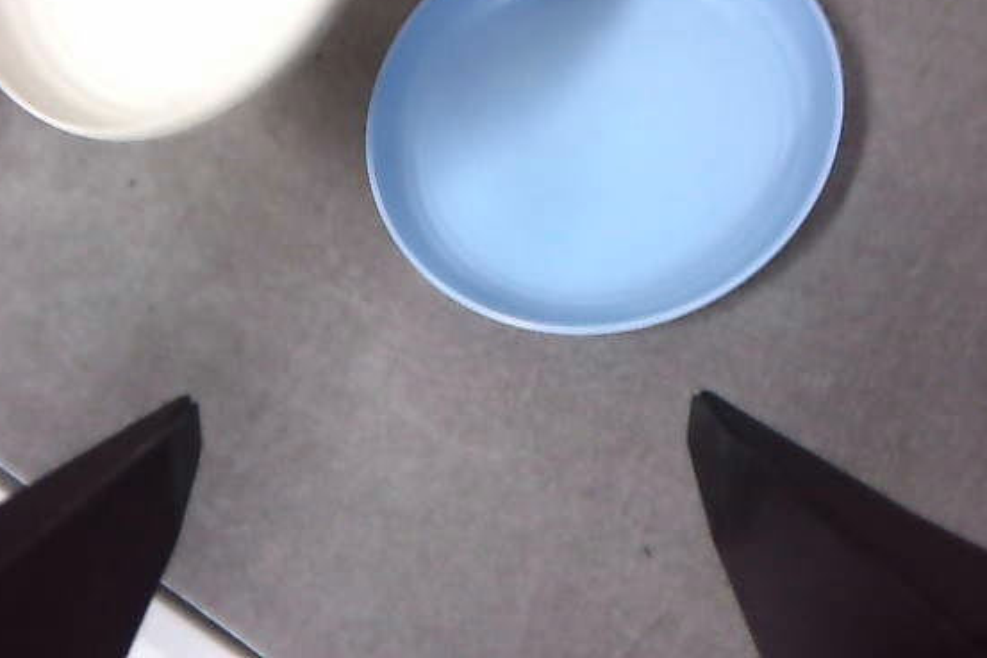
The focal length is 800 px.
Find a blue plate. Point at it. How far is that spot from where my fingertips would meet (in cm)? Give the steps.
Where the fingertips would meet: pixel (450, 420), depth ≈ 12.3 cm
Blue plate: pixel (605, 122), depth ≈ 35.9 cm
Ahead = object depth - fingertip depth = 35.9 - 12.3 = 23.6 cm
Right of the fingertips ≈ 7.1 cm
Down from the fingertips ≈ -7.7 cm
Straight-line distance = √(ahead² + right² + down²) = √(23.6² + 7.1² + (-7.7)²) = 25.8 cm
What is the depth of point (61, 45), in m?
0.336
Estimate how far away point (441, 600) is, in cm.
31.3
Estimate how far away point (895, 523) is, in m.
0.083
